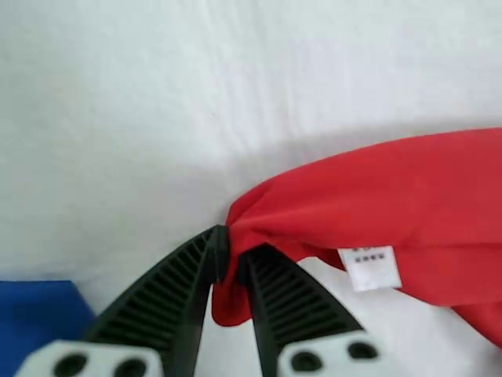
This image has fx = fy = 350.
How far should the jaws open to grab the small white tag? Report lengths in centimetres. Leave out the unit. 1.8
